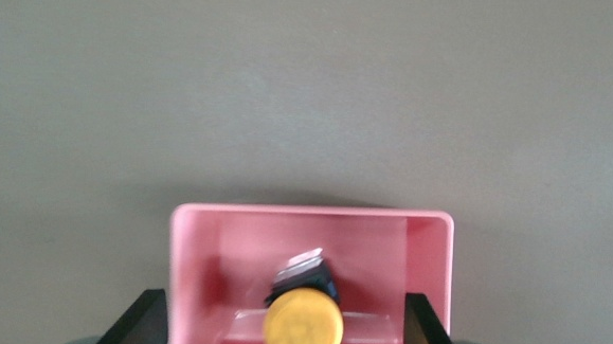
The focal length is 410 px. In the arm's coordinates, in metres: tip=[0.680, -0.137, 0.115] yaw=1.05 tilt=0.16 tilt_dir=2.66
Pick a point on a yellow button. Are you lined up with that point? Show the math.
Yellow button: at (304, 327)
Where the gripper would land: (299, 249)
Gap right in the image: about 0.004 m
Gap up in the image: about -0.022 m
Image right, in the arm's axes = (cos(yaw), sin(yaw)) = (cos(1.05), sin(1.05)) = (0.498, 0.867)
Image up, in the arm's axes = (-sin(yaw), cos(yaw)) = (-0.867, 0.498)
Move = gap right * image right + gap up * image up = 0.004 * (0.498, 0.867) + (-0.022) * (-0.867, 0.498) = (0.021, -0.007) m
New position = tip + move = (0.680, -0.137) + (0.021, -0.007) = (0.701, -0.144) m
Length of the move = sqrt(0.021^2 + (-0.007)^2) = 0.022 m
Lined up (within 0.02 m)? 0.022 >= 0.02, so no
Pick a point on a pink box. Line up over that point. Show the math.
Pink box: at (430, 249)
Where the gripper would land: (299, 249)
Gap right in the image: about 0.077 m
Gap up in the image: about 0.007 m
Image right, in the arm's axes = (cos(yaw), sin(yaw)) = (cos(1.05), sin(1.05)) = (0.498, 0.867)
Image up, in the arm's axes = (-sin(yaw), cos(yaw)) = (-0.867, 0.498)
Move = gap right * image right + gap up * image up = 0.077 * (0.498, 0.867) + 0.007 * (-0.867, 0.498) = (0.032, 0.070) m
New position = tip + move = (0.680, -0.137) + (0.032, 0.070) = (0.712, -0.067) m
Length of the move = sqrt(0.032^2 + 0.070^2) = 0.077 m
Lined up to begin with (within 0.02 m)? 0.077 >= 0.02, so no
